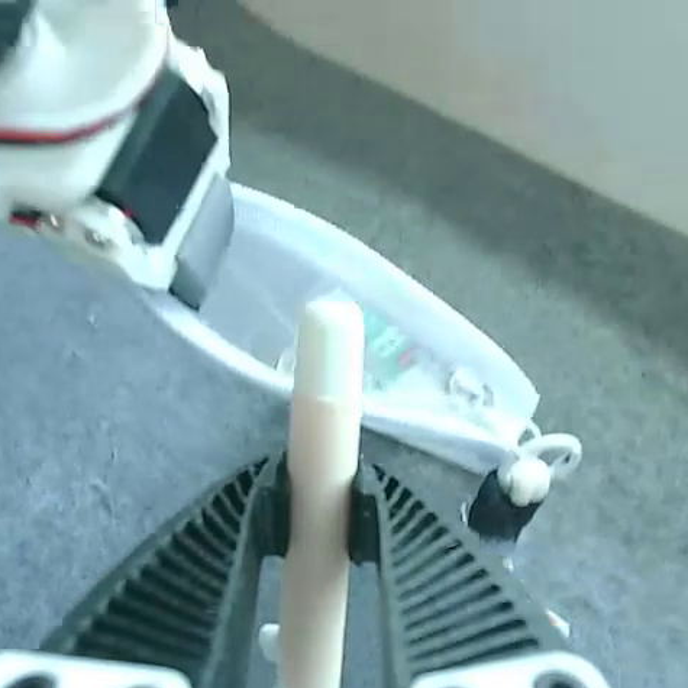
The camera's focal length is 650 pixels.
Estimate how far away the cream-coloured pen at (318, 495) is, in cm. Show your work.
Real size: about 1.1 cm
Edges: (290, 494), (349, 498)
Size in pixels = sqrt((349 - 290)^2 + (498 - 494)^2) = 59 px
Depth = focal length * real size / size in pixels = 650 * 1.1 / 59 = 12.1 cm
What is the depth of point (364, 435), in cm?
36.4
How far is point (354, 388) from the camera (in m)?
0.125
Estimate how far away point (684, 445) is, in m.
0.363
